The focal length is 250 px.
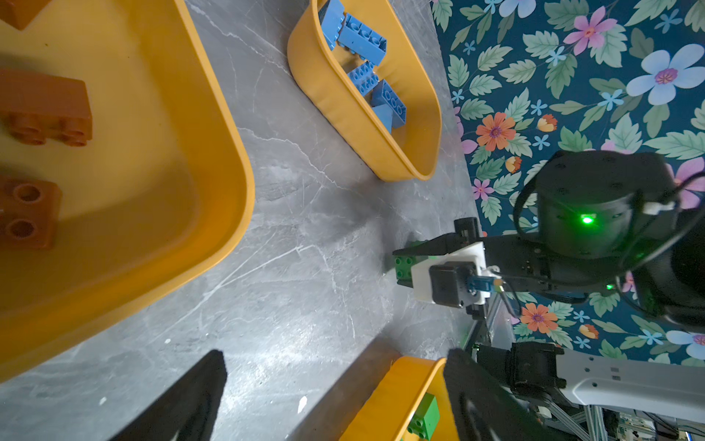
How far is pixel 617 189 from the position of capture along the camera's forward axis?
0.173 meters

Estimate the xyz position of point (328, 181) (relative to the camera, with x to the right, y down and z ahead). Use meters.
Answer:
(-0.013, -0.046, 0.295)

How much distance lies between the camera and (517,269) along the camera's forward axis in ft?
0.805

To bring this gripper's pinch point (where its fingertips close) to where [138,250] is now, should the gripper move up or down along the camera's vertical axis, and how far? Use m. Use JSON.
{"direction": "up", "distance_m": 0.034}

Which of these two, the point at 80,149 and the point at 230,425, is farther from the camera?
the point at 230,425

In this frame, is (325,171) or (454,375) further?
(325,171)

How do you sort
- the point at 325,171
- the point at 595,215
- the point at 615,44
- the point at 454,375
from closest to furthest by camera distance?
the point at 454,375 → the point at 595,215 → the point at 325,171 → the point at 615,44

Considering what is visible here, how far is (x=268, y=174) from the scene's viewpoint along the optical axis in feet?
0.788

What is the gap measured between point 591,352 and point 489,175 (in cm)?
50.1

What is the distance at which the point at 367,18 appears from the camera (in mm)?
326

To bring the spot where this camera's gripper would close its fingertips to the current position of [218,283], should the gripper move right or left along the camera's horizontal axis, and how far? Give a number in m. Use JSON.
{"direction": "left", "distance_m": 0.096}

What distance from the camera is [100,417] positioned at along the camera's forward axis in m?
0.145

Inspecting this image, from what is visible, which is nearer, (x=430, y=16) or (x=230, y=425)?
(x=230, y=425)

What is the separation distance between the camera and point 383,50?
33.1 cm

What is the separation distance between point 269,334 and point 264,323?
0.040 ft

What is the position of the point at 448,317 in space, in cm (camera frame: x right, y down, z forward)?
(21.3, 17.2, 47.6)

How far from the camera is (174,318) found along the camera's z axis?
17.5 centimetres

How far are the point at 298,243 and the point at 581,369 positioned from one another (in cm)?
45.3

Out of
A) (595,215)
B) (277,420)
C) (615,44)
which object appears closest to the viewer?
(595,215)

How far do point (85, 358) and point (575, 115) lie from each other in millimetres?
816

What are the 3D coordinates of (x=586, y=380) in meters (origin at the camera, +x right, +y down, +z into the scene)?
(0.353, 0.210, 0.350)

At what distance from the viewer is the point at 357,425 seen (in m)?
0.263

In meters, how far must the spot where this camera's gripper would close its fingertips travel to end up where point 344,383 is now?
0.217

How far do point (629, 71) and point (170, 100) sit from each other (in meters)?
0.750

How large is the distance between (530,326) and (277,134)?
0.860m

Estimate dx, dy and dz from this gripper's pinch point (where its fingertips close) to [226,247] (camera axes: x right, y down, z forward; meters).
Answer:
(-0.063, -0.038, 0.047)

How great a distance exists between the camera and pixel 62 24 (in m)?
0.149
